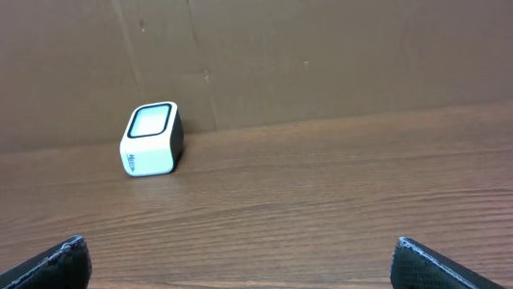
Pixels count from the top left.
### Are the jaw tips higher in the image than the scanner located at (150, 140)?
no

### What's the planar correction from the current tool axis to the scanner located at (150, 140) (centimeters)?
left: 14.8 cm and down: 14.3 cm

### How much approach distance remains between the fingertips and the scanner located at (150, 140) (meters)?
0.393 m

